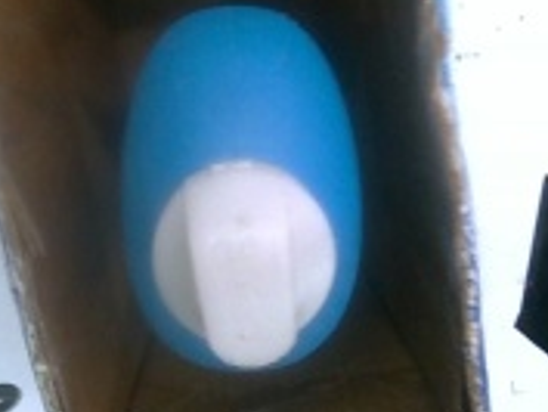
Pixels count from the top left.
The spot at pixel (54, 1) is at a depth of 20.2 centimeters.
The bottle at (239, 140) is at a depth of 12.9 centimeters.
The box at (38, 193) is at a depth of 16.2 centimeters.
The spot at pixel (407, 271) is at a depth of 18.8 centimeters.
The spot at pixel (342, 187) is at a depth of 14.2 centimeters.
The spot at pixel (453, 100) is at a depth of 14.5 centimeters.
